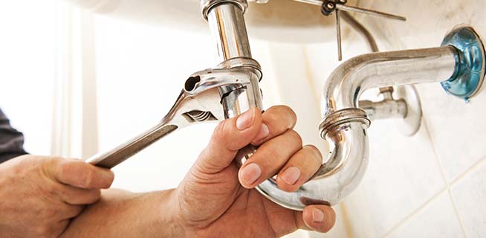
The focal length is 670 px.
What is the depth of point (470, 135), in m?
0.60
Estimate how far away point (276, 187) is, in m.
0.54
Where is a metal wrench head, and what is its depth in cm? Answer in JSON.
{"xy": [206, 95], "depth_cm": 55.3}
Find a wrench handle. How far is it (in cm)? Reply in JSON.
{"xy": [131, 146], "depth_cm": 60.4}
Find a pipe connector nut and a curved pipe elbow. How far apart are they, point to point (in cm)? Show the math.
Pipe connector nut: at (342, 119), depth: about 53.9 cm
Curved pipe elbow: at (326, 177), depth: about 54.1 cm
Difference in the image plane: about 4.8 cm
Depth difference = 54.1 - 53.9 = 0.2 cm
Straight-line distance = sqrt(difference in the image plane^2 + depth difference^2) = sqrt(4.8^2 + 0.2^2) = 4.8 cm
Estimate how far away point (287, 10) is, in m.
0.73
